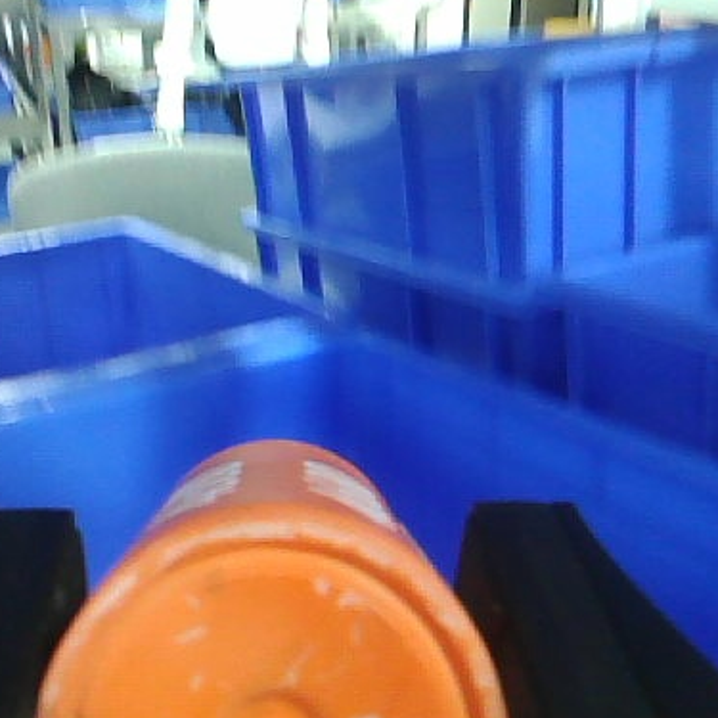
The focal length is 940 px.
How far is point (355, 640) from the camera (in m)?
0.09
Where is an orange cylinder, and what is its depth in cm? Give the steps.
Pixel: (274, 650)
Opposite edges: (77, 619), (468, 619)
Apparent size = 468 − 77 = 391 px
True size ≈ 3.8 cm
Depth = focal length × true size ÷ apparent size = 940 × 3.8 ÷ 391 = 9.1 cm
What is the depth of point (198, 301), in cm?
79.6
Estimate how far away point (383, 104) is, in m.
0.73
